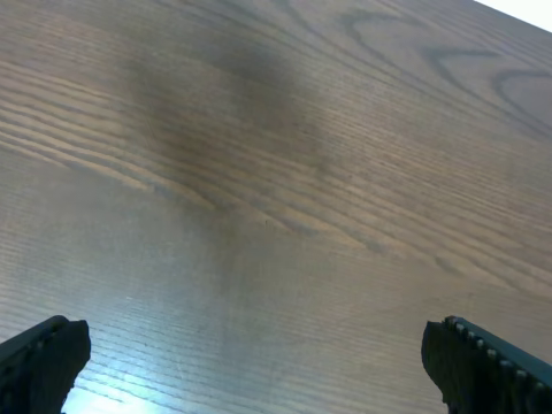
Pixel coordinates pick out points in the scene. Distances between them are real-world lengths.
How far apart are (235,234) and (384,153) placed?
0.188 m

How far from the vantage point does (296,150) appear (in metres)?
0.387

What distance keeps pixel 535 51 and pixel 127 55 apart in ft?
1.663

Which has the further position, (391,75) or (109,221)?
(391,75)

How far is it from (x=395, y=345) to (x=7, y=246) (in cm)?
36.9

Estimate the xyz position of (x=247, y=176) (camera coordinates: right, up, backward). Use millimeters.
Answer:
(-28, 30, -369)

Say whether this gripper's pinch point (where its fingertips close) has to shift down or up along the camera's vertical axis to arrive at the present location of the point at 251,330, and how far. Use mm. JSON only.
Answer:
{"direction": "down", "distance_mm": 80}

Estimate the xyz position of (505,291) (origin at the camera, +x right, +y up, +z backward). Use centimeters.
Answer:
(25.4, -9.4, -42.3)

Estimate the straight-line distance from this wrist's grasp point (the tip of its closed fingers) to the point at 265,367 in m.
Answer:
0.271

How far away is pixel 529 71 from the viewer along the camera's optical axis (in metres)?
0.490

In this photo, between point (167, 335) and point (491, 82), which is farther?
point (491, 82)

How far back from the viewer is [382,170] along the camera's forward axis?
1.343 feet

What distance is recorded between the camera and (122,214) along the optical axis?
33.2 cm

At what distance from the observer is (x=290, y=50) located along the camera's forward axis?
0.406 metres

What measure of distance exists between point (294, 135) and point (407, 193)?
139mm

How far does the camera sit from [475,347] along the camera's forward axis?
3.27 inches

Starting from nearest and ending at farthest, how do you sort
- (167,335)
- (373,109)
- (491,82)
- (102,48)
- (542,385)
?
(542,385) < (167,335) < (102,48) < (373,109) < (491,82)

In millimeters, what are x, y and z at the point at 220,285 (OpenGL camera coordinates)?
(-52, -73, -344)

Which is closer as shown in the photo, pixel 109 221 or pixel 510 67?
pixel 109 221

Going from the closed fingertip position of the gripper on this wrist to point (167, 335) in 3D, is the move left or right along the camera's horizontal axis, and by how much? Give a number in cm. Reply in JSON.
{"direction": "left", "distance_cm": 9.1}

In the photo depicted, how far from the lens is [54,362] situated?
0.085 metres

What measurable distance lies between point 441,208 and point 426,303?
0.342 ft

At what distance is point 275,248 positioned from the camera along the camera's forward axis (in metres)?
0.363

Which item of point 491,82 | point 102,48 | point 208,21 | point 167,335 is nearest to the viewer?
point 167,335

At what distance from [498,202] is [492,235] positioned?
0.040m

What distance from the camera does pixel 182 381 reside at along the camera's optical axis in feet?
1.052

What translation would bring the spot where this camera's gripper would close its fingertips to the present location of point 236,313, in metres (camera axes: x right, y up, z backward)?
(-0.031, -0.064, -0.248)
